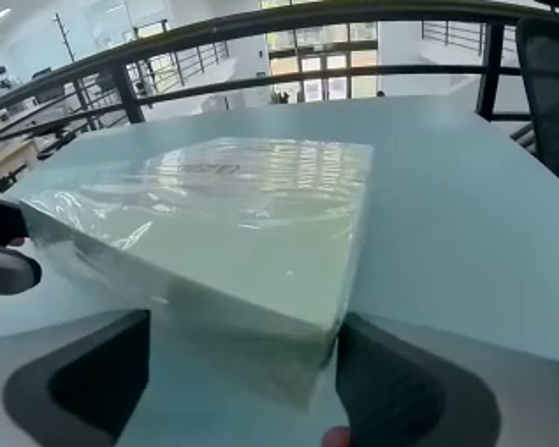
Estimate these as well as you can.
Checking: how far is the point at <37, 9> from my camera right now?
Answer:
Approx. 278.6 centimetres.
Looking at this photo, is the dark railing at <255, 34> or the point at <181, 379> farther from where the picture was taken?
Answer:
The dark railing at <255, 34>.
camera distance: the point at <188, 419> less than the point at <95, 143>? Reply YES or NO.
Answer:
YES.
